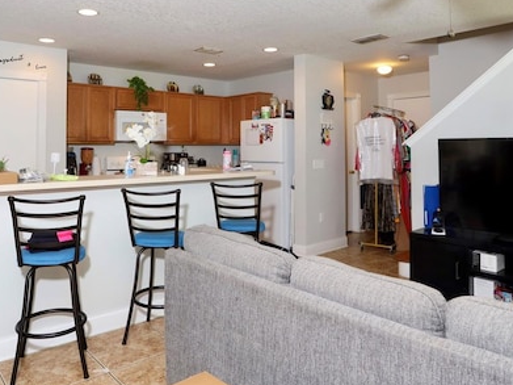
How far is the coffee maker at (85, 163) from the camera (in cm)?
560.2
